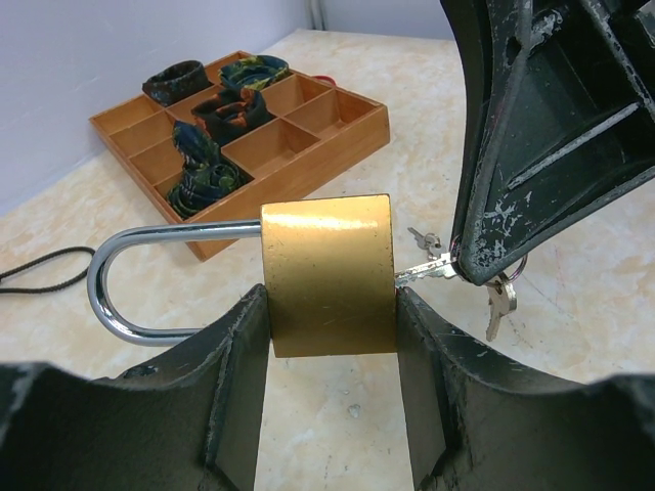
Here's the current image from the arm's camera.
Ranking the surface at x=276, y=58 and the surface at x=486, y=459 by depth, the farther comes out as the surface at x=276, y=58.
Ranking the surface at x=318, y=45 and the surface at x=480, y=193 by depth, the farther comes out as the surface at x=318, y=45.
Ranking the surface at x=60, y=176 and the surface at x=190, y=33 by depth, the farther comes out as the surface at x=190, y=33.
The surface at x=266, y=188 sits 39.6 cm from the camera.
